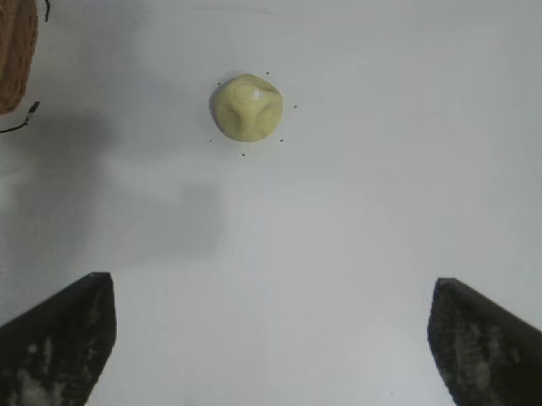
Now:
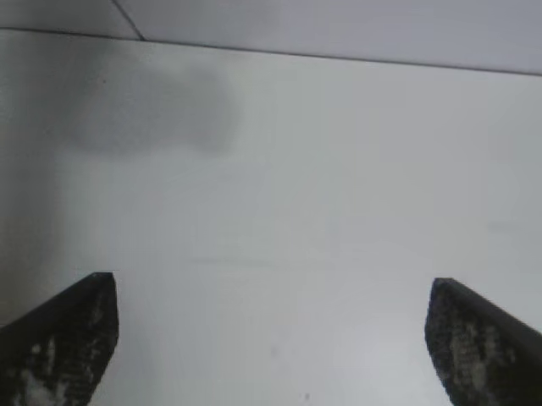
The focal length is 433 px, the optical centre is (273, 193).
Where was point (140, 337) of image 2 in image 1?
[157, 60]
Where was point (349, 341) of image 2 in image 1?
[327, 62]
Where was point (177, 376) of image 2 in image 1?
[187, 90]
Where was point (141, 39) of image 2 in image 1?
out of view
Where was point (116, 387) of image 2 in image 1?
[137, 98]
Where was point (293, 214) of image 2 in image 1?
out of view
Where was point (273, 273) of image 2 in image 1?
[265, 13]
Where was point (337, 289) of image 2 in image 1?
[316, 24]
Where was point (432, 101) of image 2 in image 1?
out of view
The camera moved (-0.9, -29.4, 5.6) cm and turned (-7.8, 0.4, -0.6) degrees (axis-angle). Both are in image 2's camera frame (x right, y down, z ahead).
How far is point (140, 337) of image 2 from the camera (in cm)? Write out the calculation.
In image 1: (157, 60)
Lens distortion: small
Without the rotation = (157, 60) rotated by (7.8, -0.4, 0.6) degrees = (149, -9)
Shift in y = -9 - 337 = -346 px
Pixels from centre = -9 - 193 = -202 px
Depth = (focal length × move down - pixels from centre × move ahead) / shift = (433 × (-29.4) - (-202) × 5.6) / (-346) = (-12730.2 - (-1131.2)) / (-346) = -11599 / (-346) = 33.5 cm
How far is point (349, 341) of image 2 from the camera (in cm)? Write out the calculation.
In image 1: (327, 62)
Lens distortion: small
Without the rotation = (327, 62) rotated by (7.8, -0.4, 0.6) degrees = (328, -5)
Shift in y = -5 - 341 = -346 px
Pixels from centre = -5 - 193 = -198 px
Depth = (focal length × move down - pixels from centre × move ahead) / shift = (433 × (-29.4) - (-198) × 5.6) / (-346) = (-12730.2 - (-1108.8)) / (-346) = -11621.4 / (-346) = 33.6 cm
